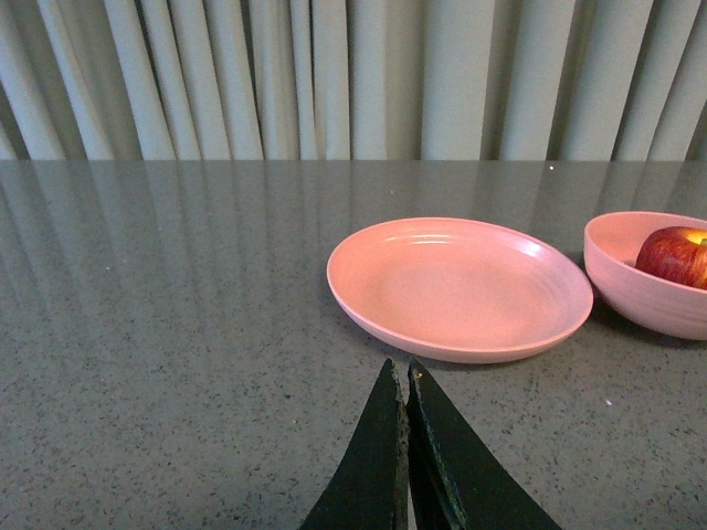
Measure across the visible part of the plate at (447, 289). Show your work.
Physical size ≈ 18.3 cm
Edges: (327, 268), (589, 312)
Size in pixels = √((589 - 327)² + (312 - 268)²) = 266 px
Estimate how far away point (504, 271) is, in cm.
37.8
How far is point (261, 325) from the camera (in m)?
0.319
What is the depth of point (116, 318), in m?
0.326
